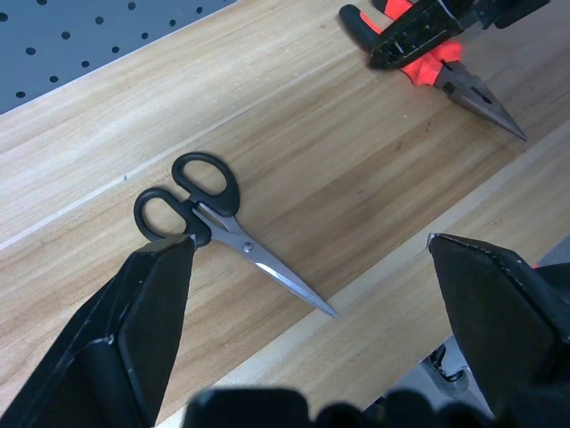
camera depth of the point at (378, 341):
0.193 metres
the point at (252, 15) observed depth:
0.273 metres
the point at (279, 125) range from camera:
0.240 metres
